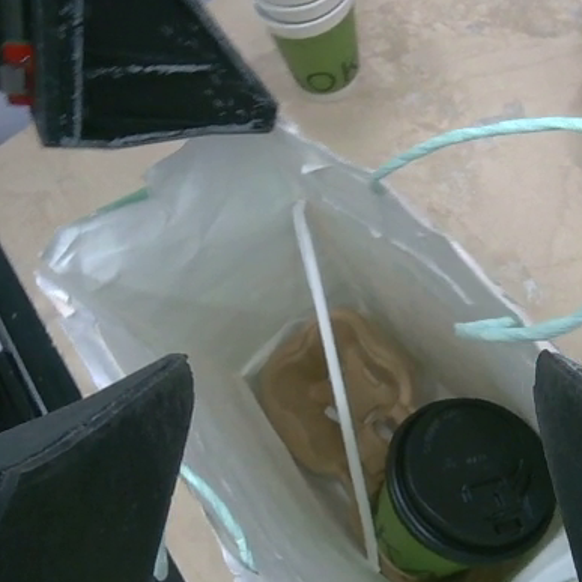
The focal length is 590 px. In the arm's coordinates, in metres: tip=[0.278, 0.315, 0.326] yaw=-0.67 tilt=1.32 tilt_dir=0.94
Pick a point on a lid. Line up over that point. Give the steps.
Lid: at (469, 488)
Spot straight below the gripper: (415, 470)
Error right in the image: about 0.026 m
Error up in the image: about -0.007 m
Image right, in the arm's axes = (cos(yaw), sin(yaw)) = (cos(-0.67), sin(-0.67)) = (0.784, -0.621)
Image up, in the arm's axes = (-sin(yaw), cos(yaw)) = (0.621, 0.784)
Move = error right * image right + error up * image up = 0.026 * (0.784, -0.621) + (-0.007) * (0.621, 0.784) = (0.016, -0.022) m
Target = tip + move = (0.278, 0.315) + (0.016, -0.022) = (0.294, 0.293) m
Distance to move = sqrt(0.016^2 + (-0.022)^2) = 0.027 m
Lined up to begin with (within 0.02 m)? 0.027 >= 0.02, so no
